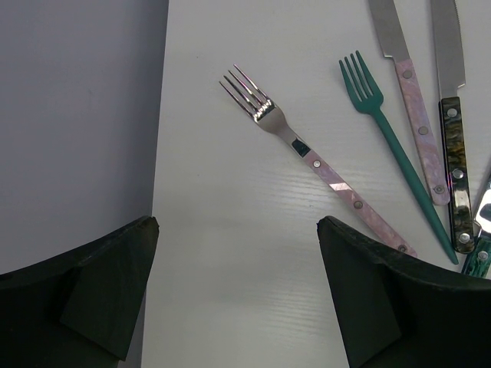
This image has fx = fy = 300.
What is the separation between the fingertips and the teal handle at (423,199) in cm? Round it.
Distance from the claw tips to the teal handle at (423,199) is estimated at 16 cm.
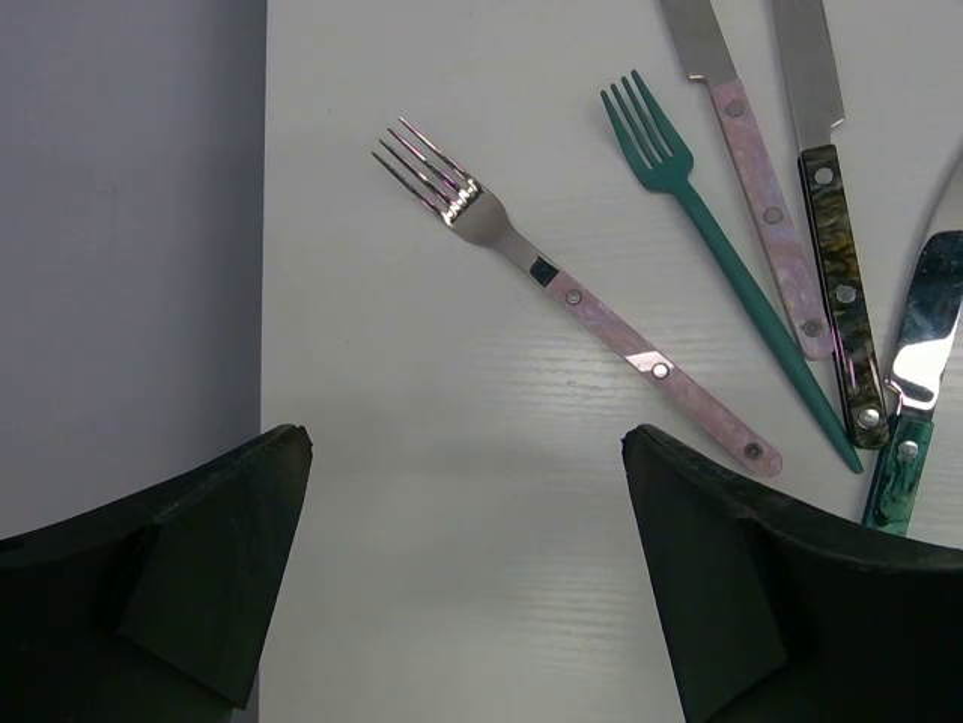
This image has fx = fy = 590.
What is the separation between the fingertips and the teal handle at (897,475) in cm? Round it.
Distance from the claw tips to the teal handle at (897,475) is estimated at 17 cm.
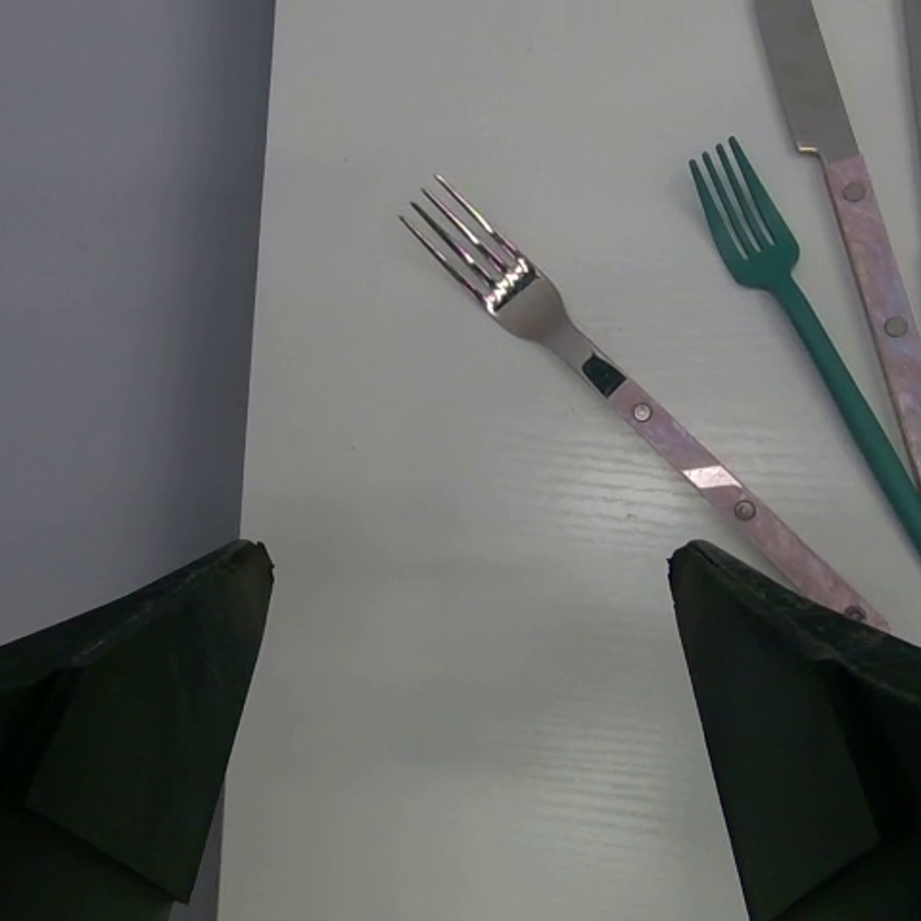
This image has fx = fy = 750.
What is the separation between the fingertips and the teal handle at (875,446) in cm? Round it.
Distance from the claw tips to the teal handle at (875,446) is estimated at 15 cm.
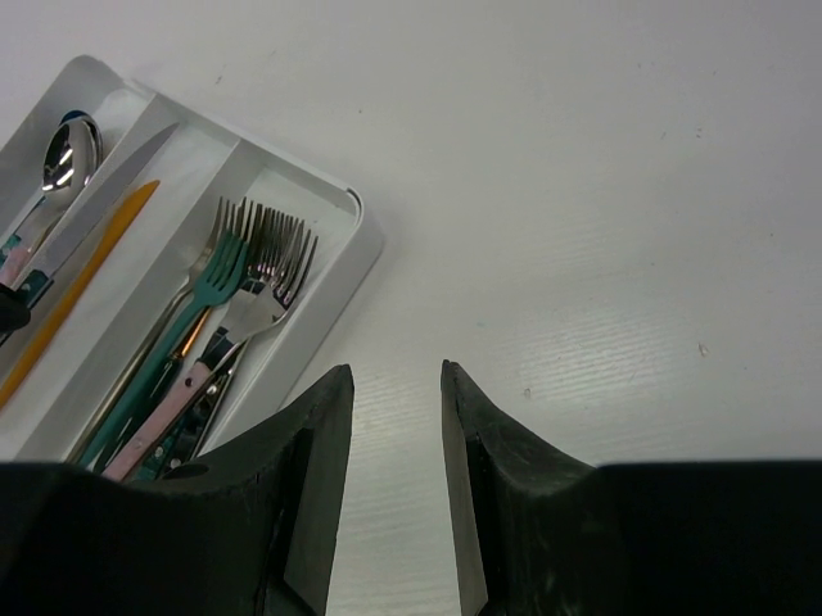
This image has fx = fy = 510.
What is the separation between the fingertips and the teal fork at (221,276) in cm? Round it.
Distance from the claw tips to the teal fork at (221,276) is estimated at 20 cm.
